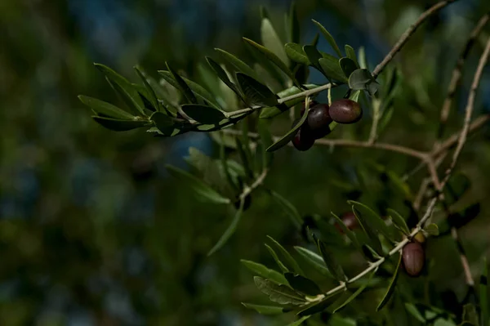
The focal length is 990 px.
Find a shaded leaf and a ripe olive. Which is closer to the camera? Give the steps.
Shaded leaf: at (197, 186), depth: about 67.9 cm
Ripe olive: at (413, 258), depth: about 56.5 cm
Comparison: 56.5 < 67.9
Closer to the camera: ripe olive
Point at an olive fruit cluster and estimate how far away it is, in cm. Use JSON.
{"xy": [324, 121], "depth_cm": 54.2}
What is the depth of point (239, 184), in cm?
67.5
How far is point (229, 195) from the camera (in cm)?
66.6
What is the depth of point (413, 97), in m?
0.898
